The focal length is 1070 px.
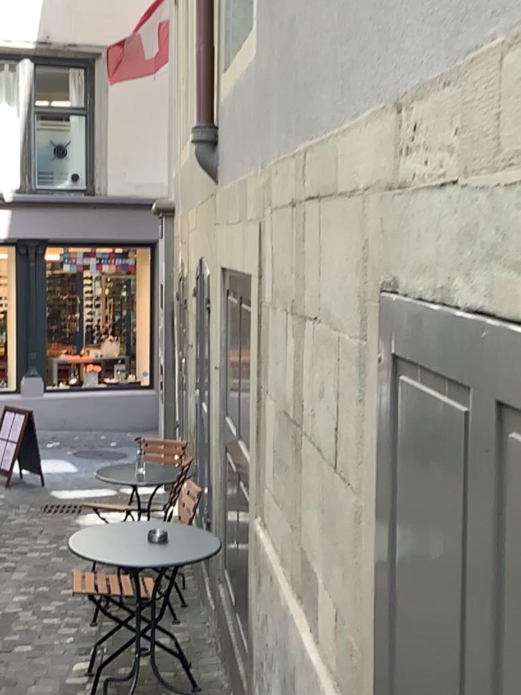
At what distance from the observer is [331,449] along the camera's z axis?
2360 mm

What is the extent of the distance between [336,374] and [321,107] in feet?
2.09

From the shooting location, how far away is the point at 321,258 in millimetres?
2479

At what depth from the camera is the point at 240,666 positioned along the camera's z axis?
436 centimetres

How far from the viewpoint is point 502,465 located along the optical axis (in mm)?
1292

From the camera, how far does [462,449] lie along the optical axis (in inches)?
57.1

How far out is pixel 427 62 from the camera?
1.63 meters

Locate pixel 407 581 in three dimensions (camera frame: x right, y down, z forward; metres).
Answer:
(0.24, 0.38, 1.75)

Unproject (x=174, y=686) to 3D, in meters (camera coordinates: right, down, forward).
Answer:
(-0.36, 1.43, 4.55)

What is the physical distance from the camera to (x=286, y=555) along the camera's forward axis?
3.00m

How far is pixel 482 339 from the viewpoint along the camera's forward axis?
1.35 metres

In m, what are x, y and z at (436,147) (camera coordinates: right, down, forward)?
(0.25, -0.29, 1.56)

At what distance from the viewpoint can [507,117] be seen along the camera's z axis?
50.0 inches
